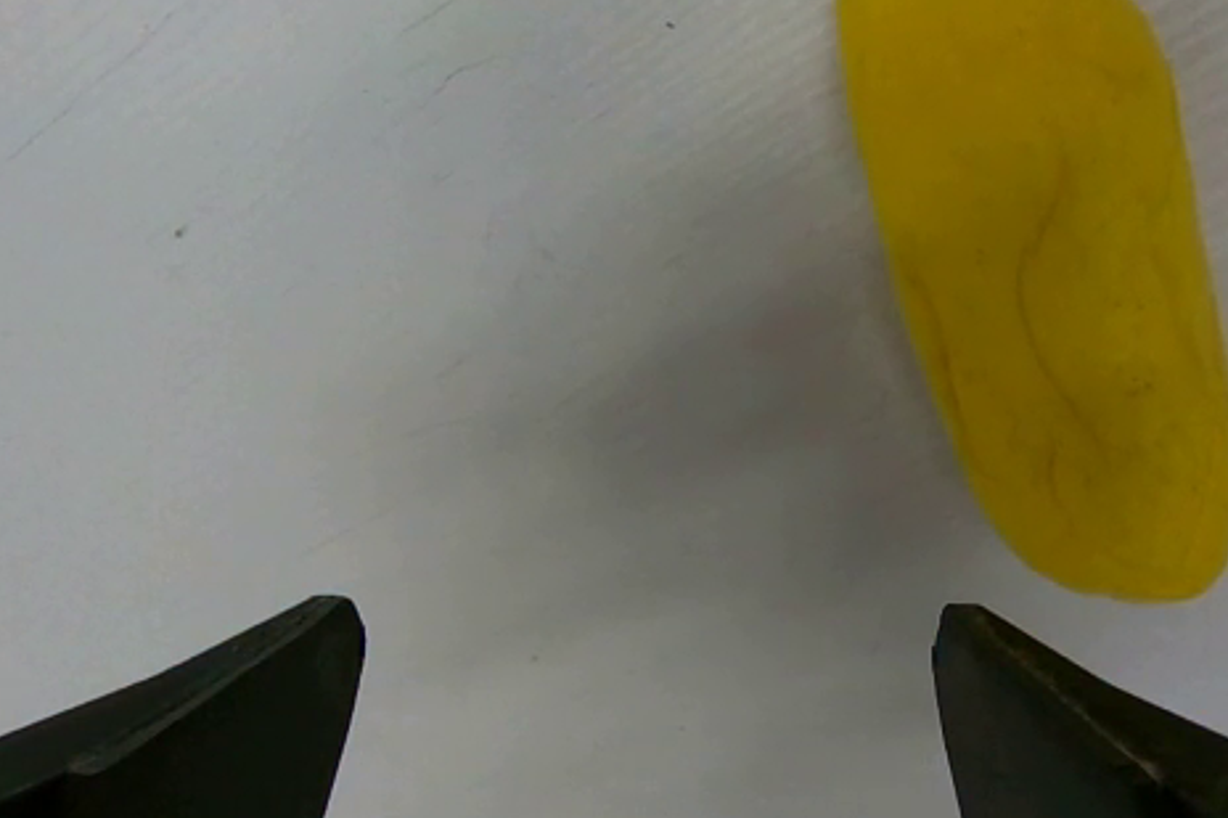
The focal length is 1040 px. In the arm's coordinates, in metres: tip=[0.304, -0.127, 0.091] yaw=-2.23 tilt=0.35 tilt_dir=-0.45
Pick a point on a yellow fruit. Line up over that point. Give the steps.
Yellow fruit: pixel (1007, 72)
Where the gripper would land: (686, 396)
Offset right in the image ≈ 0.053 m
Offset up in the image ≈ 0.066 m
Image right, in the arm's axes = (cos(yaw), sin(yaw)) = (cos(-2.23), sin(-2.23)) = (-0.612, -0.790)
Image up, in the arm's axes = (-sin(yaw), cos(yaw)) = (0.790, -0.612)
Move = offset right × image right + offset up × image up = 0.053 × (-0.612, -0.790) + 0.066 × (0.790, -0.612) = (0.020, -0.082) m
Goal = tip + move = (0.304, -0.127) + (0.020, -0.082) = (0.324, -0.209) m
Length of the move = √(0.020² + (-0.082)²) = 0.084 m
Lined up to begin with (within 0.02 m)? 0.084 ≥ 0.02, so no
